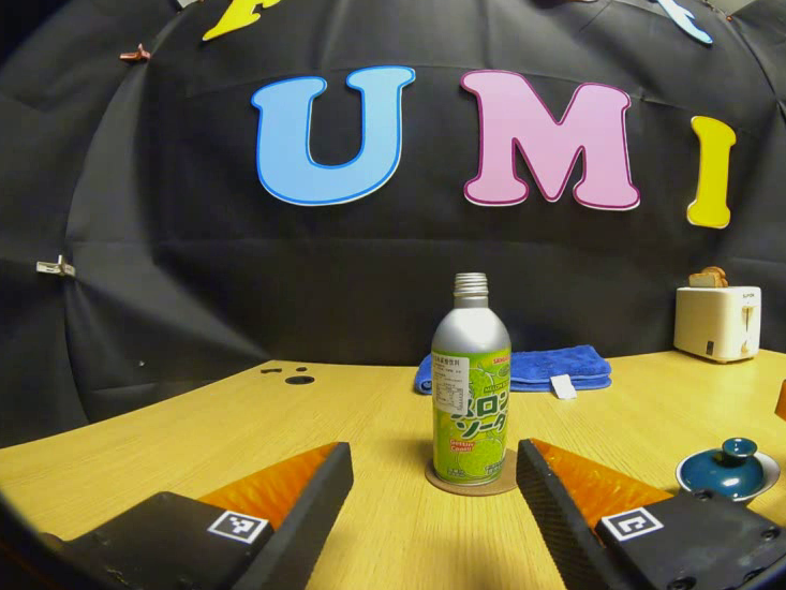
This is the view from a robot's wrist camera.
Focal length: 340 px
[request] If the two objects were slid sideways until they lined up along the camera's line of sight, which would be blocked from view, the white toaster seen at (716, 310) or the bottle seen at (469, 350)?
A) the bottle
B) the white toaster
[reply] B)
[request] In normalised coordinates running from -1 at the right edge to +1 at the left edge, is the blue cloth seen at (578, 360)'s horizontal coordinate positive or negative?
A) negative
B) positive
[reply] A)
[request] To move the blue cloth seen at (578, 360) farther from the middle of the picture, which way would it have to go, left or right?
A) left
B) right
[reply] B)
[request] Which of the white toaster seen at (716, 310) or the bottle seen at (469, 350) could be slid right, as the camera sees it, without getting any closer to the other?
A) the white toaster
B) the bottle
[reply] A)
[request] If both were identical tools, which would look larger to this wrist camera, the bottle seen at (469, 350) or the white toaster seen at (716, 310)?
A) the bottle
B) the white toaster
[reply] A)
